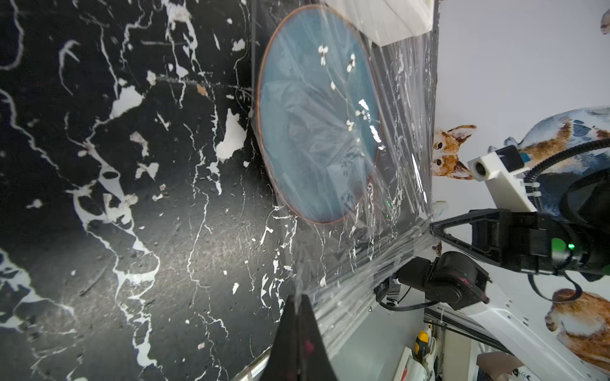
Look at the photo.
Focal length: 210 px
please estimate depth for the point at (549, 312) 0.545 metres
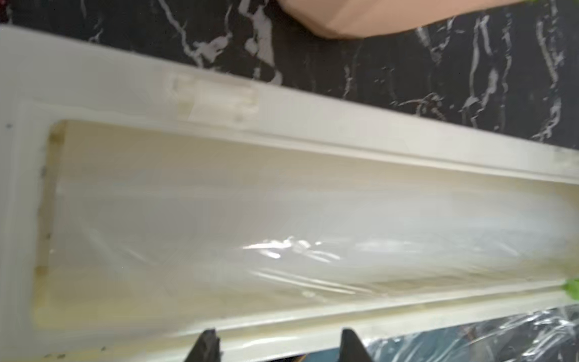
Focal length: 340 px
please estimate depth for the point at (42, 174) 0.087 metres
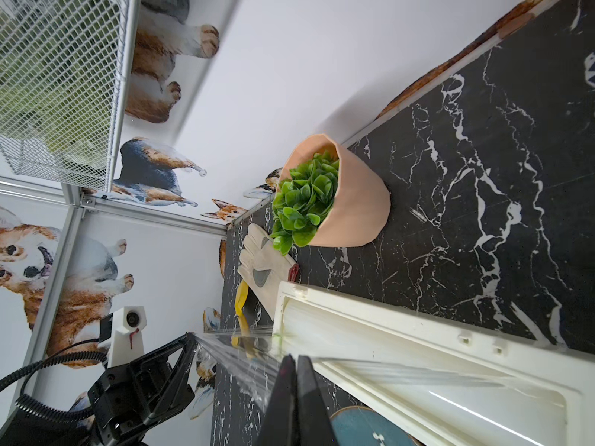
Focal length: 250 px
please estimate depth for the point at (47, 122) 0.264 metres
